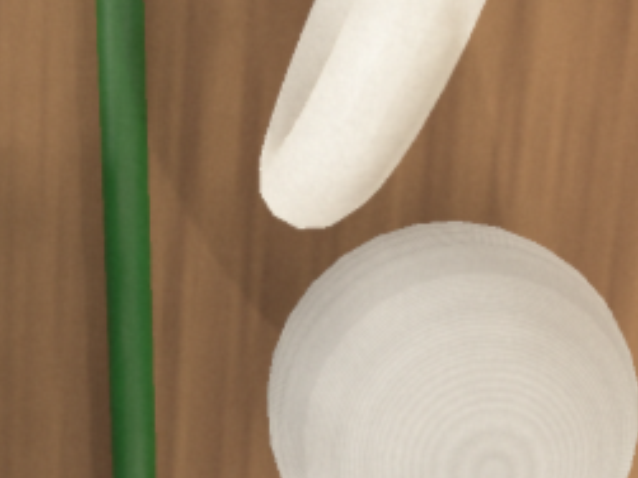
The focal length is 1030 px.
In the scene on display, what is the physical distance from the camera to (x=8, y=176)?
17.7 cm

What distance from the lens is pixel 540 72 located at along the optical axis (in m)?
0.181

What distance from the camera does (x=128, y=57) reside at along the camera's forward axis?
16.8cm

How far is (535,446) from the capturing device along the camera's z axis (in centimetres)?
13.2

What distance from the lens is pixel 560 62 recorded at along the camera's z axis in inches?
7.14

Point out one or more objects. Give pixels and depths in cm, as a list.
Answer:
- pen (128,258): 17.3 cm
- ball (451,402): 13.2 cm

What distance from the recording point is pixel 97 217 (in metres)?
0.179
